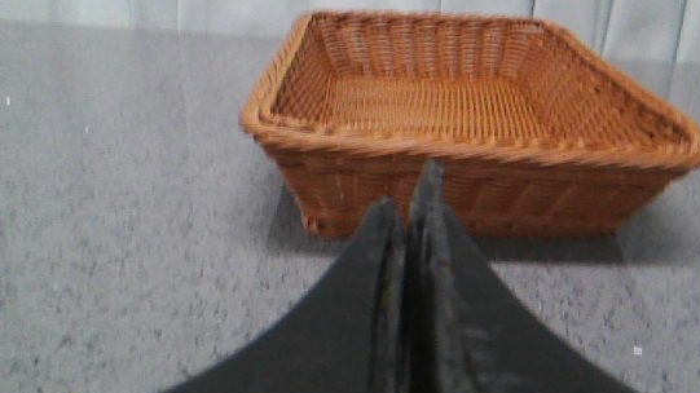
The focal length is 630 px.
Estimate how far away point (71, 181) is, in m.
0.380
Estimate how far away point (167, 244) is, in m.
0.320
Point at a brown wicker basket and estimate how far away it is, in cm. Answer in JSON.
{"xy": [479, 148], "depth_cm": 29.4}
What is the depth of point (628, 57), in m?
0.814
